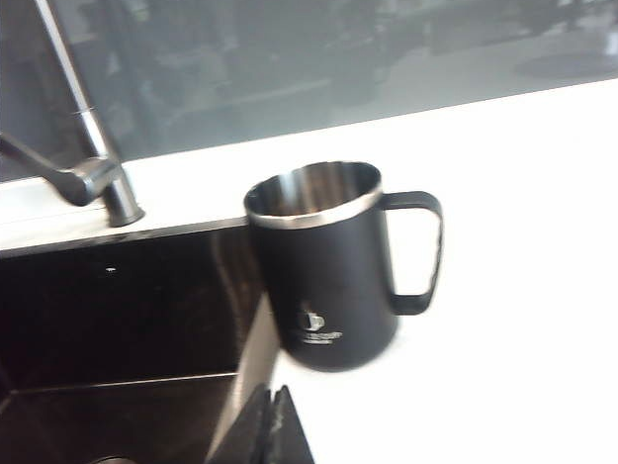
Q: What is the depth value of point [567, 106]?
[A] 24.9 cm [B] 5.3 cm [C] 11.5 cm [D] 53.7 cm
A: D
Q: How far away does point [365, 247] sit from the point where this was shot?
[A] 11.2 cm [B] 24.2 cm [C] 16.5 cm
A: B
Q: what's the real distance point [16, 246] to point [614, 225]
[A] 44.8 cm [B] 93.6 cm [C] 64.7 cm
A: C
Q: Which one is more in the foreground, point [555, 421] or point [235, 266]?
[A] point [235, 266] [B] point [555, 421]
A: B
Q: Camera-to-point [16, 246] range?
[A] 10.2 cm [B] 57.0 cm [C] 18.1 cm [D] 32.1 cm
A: B
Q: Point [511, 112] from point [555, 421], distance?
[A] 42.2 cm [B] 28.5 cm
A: A
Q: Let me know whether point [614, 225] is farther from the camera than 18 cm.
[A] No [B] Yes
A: B
